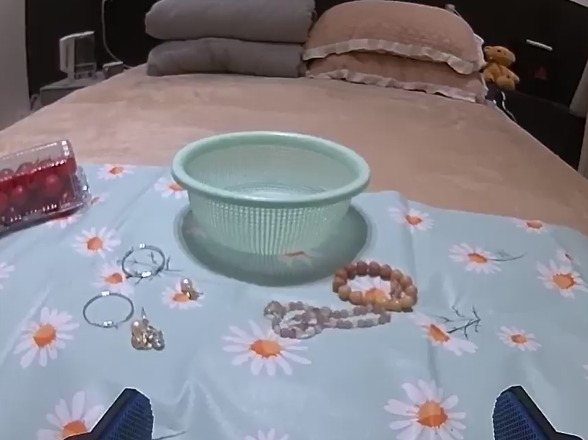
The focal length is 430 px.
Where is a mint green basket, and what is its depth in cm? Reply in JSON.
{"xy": [251, 208], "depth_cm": 35.6}
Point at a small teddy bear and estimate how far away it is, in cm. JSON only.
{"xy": [504, 62], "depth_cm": 160.2}
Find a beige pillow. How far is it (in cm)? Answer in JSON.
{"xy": [370, 25], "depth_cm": 135.7}
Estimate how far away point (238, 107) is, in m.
0.933
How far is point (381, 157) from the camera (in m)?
0.698
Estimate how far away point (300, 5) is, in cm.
132.4
